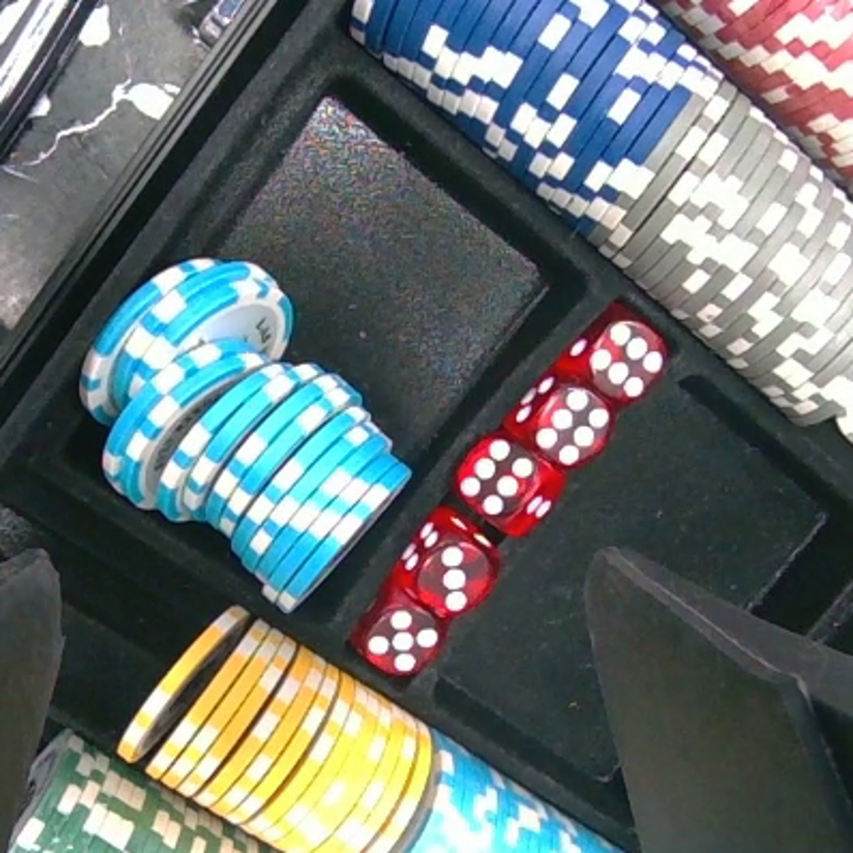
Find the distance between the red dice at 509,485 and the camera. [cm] 19.8 cm
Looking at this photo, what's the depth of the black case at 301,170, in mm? 196 mm
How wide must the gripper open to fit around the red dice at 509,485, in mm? 22 mm
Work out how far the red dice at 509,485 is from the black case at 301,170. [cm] 8.0 cm
